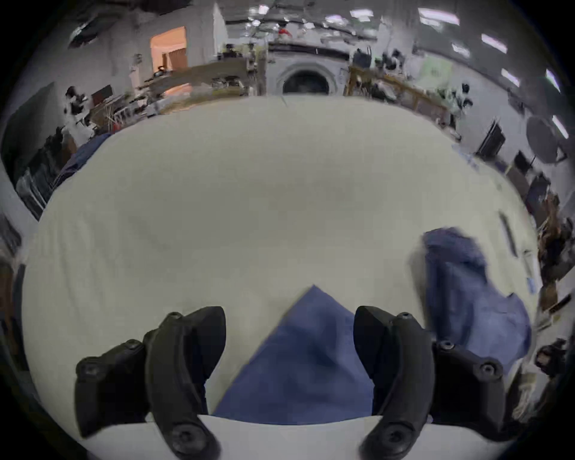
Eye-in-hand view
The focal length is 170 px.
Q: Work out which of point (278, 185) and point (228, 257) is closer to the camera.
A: Point (228, 257).
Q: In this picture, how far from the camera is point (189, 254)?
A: 6.3 inches.
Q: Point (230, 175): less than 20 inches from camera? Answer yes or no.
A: Yes.
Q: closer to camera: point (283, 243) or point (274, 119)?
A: Point (283, 243).
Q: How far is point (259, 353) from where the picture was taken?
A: 4.6 inches.
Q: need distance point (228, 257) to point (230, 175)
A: 5.1 inches.
